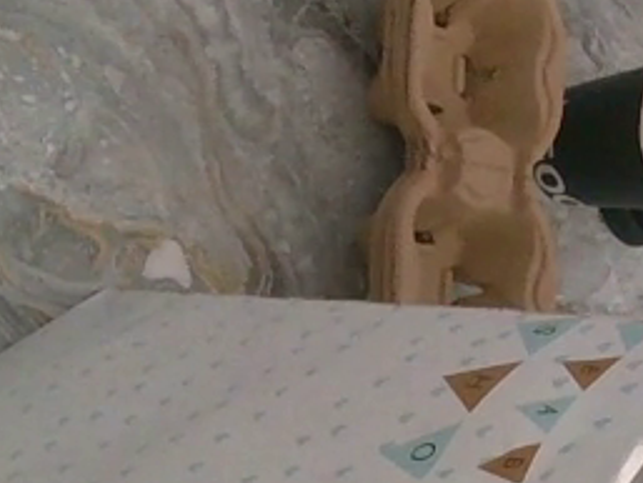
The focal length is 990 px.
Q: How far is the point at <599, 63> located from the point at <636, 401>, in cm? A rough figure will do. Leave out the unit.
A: 46
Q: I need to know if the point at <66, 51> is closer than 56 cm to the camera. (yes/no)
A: Yes
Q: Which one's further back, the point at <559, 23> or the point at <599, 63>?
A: point at <599, 63>
